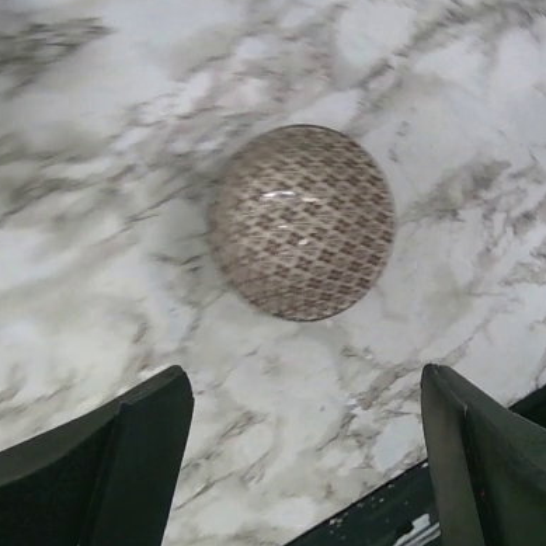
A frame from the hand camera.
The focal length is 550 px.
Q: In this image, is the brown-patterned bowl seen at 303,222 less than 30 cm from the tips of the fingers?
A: yes
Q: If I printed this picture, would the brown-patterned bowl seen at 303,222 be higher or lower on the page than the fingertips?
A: higher
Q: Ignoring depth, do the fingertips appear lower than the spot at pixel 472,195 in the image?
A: yes
